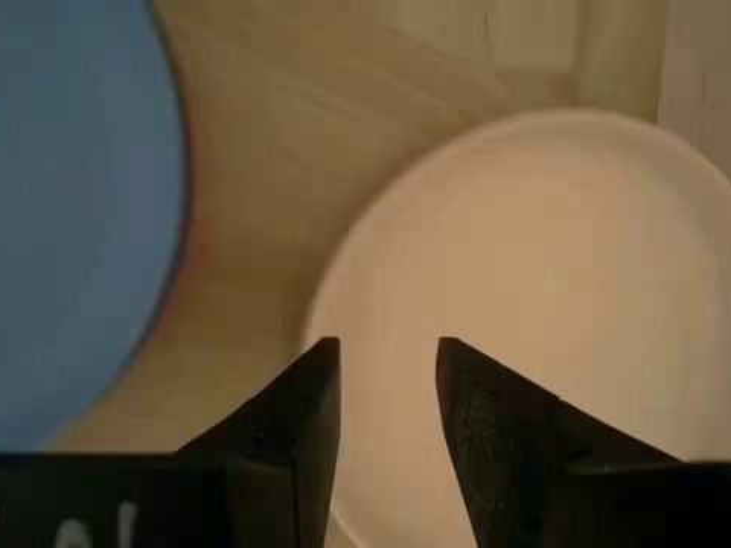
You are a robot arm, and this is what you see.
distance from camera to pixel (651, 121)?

Maybe 248 mm.

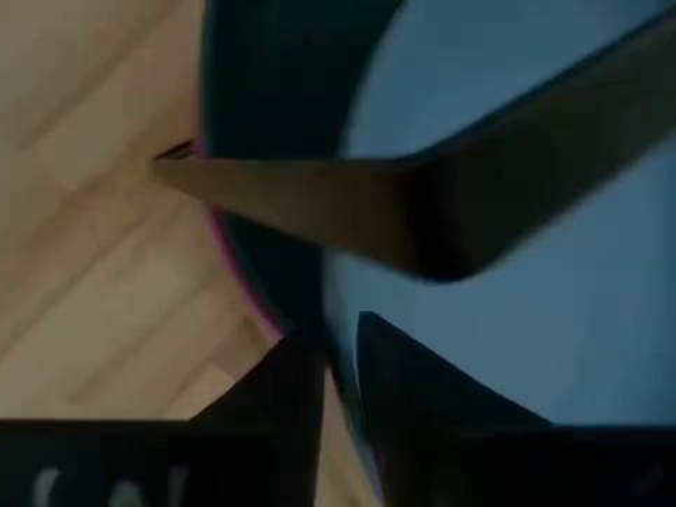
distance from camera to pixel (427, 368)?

Maybe 76 mm.

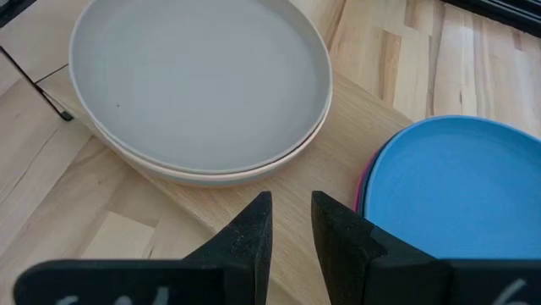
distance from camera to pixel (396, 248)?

Maybe 62 mm.

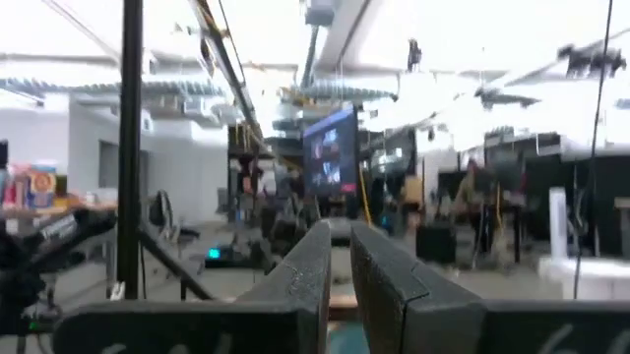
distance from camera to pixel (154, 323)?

Maybe 33 mm.

